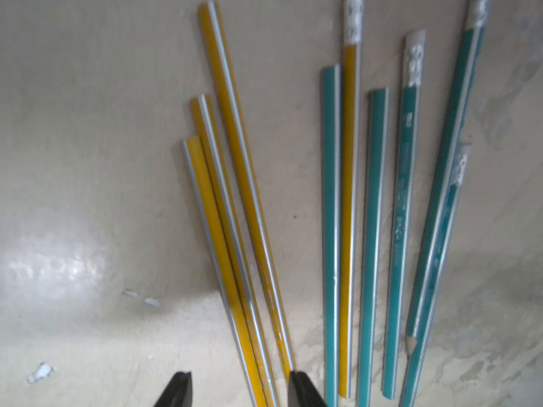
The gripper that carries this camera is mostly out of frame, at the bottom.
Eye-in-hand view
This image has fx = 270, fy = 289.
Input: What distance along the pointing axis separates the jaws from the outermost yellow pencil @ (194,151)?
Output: Close to 3.6 cm.
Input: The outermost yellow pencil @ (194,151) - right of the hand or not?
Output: No.
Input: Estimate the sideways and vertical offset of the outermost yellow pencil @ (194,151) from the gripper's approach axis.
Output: It's 1.8 cm left and 6.8 cm up in the gripper's frame.
